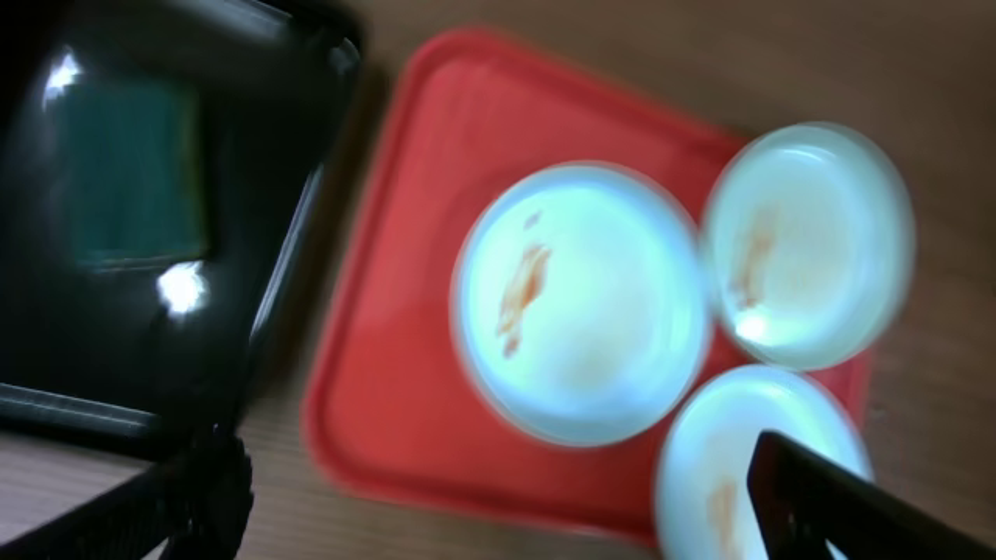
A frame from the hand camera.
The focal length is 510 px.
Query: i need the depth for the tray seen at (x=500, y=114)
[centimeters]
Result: That's 34.1 cm.
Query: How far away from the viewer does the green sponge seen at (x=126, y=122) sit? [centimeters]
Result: About 25.5 cm from the camera.
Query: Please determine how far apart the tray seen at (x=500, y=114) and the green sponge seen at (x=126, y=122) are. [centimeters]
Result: I'd say 21.2 cm.
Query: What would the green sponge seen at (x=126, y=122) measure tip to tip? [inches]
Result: I'd say 3.7 in.
